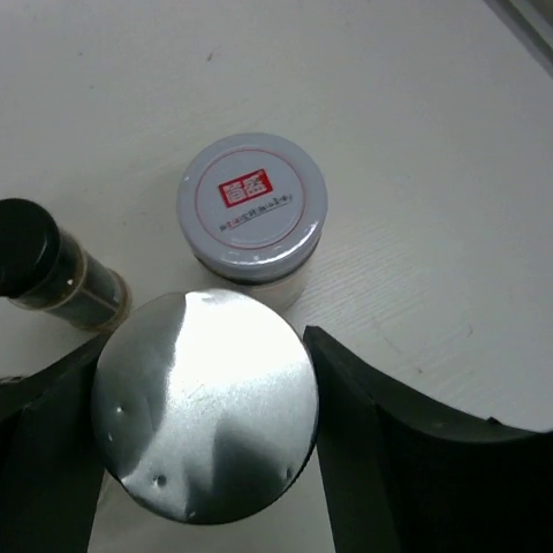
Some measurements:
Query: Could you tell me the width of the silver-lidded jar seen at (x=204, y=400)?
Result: 0.052 meters.
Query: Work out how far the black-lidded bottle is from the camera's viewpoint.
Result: 0.173 meters.
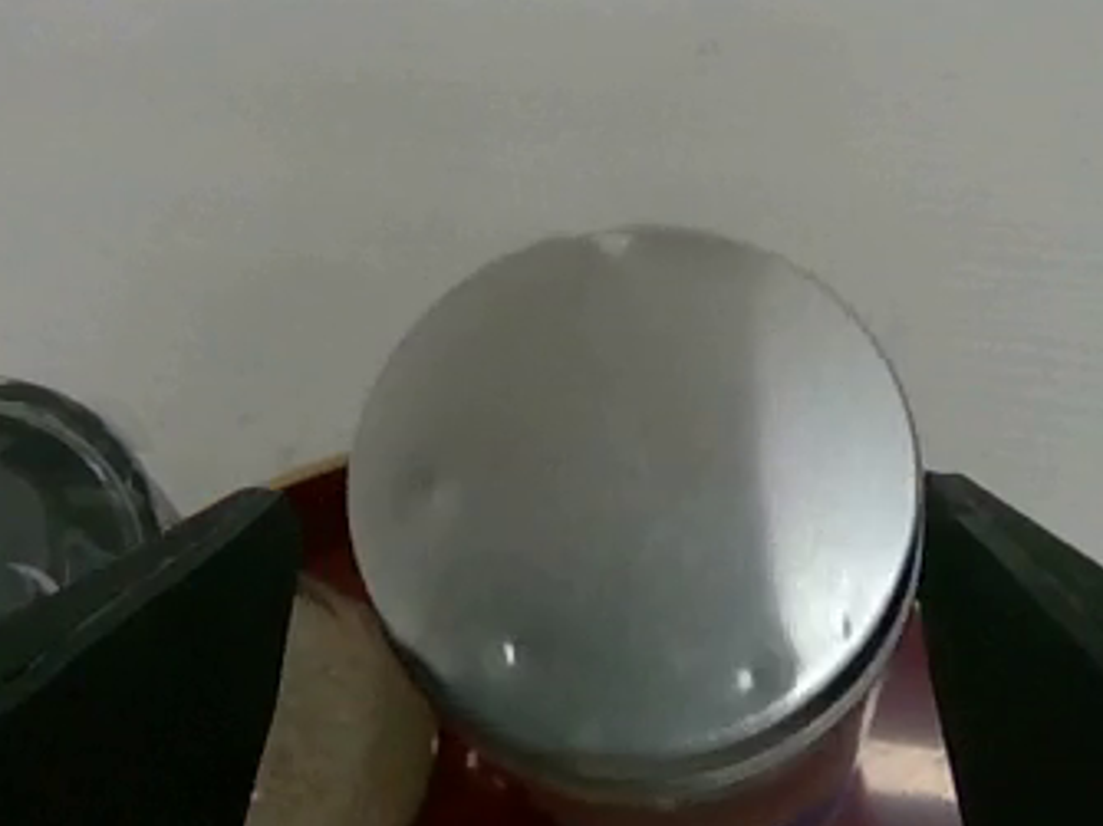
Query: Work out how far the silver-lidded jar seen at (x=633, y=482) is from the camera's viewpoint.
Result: 0.127 meters.
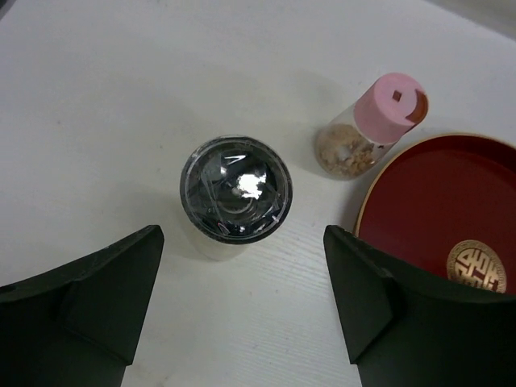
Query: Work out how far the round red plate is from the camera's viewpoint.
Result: 0.339 meters.
